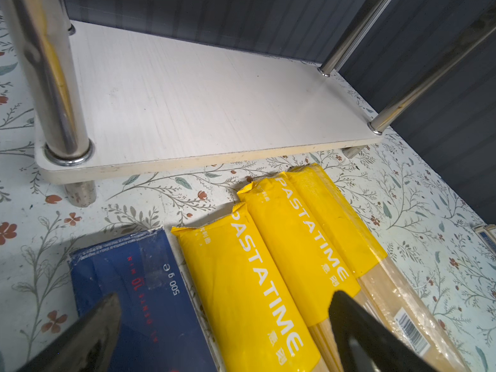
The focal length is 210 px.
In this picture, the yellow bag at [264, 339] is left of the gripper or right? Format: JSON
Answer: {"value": "right"}
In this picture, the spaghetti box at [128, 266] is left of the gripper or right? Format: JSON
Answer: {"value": "left"}
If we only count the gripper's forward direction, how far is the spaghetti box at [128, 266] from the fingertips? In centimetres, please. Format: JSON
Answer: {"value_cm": 5.4}
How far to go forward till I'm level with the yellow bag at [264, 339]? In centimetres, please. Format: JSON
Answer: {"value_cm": 3.9}
